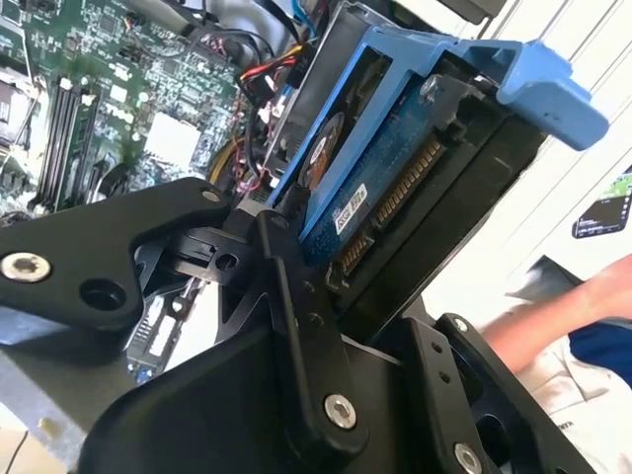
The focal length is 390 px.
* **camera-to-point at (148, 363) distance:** 41.3cm
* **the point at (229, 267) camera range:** 11.0cm
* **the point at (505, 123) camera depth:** 8.5cm
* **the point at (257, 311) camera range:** 9.5cm
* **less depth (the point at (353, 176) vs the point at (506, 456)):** the point at (506, 456)
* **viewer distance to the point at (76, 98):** 35.7cm
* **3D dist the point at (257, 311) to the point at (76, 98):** 36.4cm
